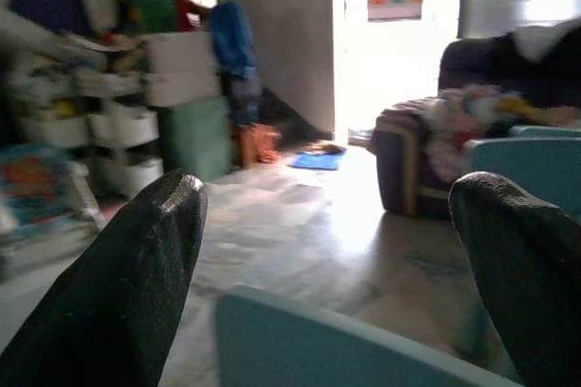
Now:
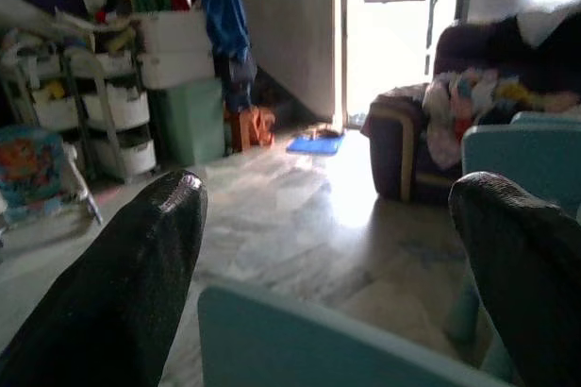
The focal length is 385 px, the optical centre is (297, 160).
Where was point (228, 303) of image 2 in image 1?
[243, 308]
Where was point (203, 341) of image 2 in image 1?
[217, 347]
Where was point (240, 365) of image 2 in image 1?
[255, 370]
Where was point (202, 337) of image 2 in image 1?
[216, 343]
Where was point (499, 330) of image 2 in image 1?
on the gripper
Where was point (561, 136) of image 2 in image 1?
[563, 147]
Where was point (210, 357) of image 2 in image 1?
[224, 362]
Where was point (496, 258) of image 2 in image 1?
on the gripper
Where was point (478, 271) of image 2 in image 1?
on the gripper
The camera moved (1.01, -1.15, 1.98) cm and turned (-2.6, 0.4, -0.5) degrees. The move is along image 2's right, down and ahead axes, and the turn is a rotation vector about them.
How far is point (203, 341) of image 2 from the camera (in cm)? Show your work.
In image 1: (217, 347)
Lens distortion: small
Without the rotation = (217, 347) rotated by (2.6, -0.4, 0.5) degrees = (214, 325)
Parallax in y = 325 - 341 = -16 px
Pixels from centre = 325 - 160 = 165 px
Depth = (focal length * move down - pixels from centre * move ahead) / parallax = (385 * (-1.15) - 165 * 1.98) / (-16) = (-442.75 - 326.7) / (-16) = -769.45 / (-16) = 48.1 cm
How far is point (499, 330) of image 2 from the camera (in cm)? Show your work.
In image 1: it moves with the camera, so can't triangulate
Estimated depth ≈ 8.8 cm
